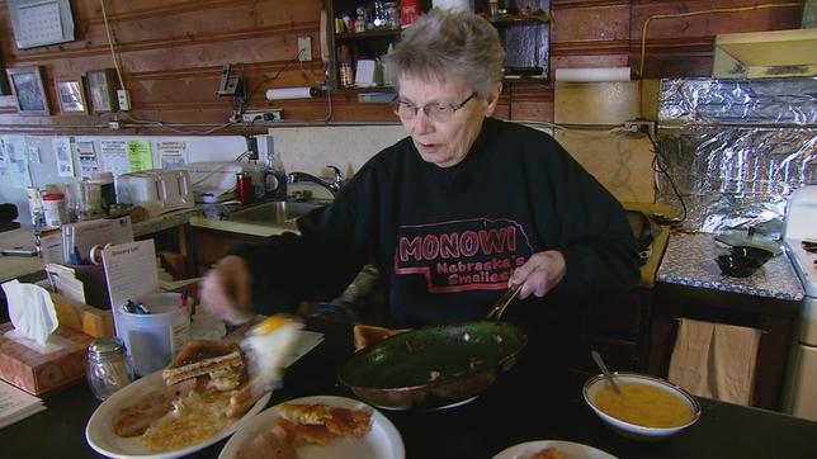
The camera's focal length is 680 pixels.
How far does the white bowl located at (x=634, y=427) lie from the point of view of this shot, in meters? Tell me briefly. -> Around 0.86 m.
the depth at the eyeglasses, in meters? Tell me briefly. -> Roughly 1.19 m.
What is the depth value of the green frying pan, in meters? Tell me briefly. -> I'd say 1.01 m.
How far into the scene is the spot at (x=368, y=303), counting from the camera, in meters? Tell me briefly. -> 1.74 m from the camera.
